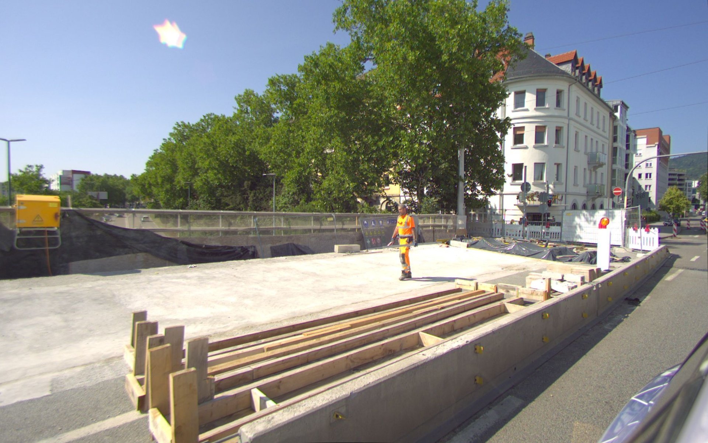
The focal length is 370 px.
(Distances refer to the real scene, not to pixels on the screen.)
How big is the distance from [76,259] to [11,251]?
3.86 ft

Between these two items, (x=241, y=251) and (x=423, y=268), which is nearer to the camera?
(x=423, y=268)

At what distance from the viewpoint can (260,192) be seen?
39853 millimetres

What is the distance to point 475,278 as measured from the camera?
932 centimetres

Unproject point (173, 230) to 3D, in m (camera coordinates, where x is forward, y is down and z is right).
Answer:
(10.40, 0.37, -5.00)

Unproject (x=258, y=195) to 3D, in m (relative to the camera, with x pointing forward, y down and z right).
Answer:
(39.68, -2.26, -9.83)

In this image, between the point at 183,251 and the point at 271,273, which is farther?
the point at 183,251

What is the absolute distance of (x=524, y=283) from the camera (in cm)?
815

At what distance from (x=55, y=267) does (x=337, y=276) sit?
259 inches

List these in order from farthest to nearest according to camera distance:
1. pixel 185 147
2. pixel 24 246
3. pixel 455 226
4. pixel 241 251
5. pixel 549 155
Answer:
pixel 185 147 > pixel 549 155 > pixel 455 226 > pixel 241 251 > pixel 24 246

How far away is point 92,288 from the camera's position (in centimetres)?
687

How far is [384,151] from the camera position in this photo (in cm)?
2228

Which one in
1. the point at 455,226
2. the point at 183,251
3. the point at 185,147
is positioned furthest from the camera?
the point at 185,147

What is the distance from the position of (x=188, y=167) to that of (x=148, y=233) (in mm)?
49426

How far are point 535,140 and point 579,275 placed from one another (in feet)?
105

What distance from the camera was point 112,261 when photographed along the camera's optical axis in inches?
370

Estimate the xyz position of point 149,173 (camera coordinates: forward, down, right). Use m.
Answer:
(67.66, -7.78, -36.84)

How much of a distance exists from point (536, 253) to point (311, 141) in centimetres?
1813

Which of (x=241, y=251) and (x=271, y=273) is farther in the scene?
(x=241, y=251)

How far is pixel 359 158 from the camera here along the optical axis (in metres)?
23.0

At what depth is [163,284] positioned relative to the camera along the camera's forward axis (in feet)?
24.3

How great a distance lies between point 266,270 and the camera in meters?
9.40

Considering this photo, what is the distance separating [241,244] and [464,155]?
59.7ft
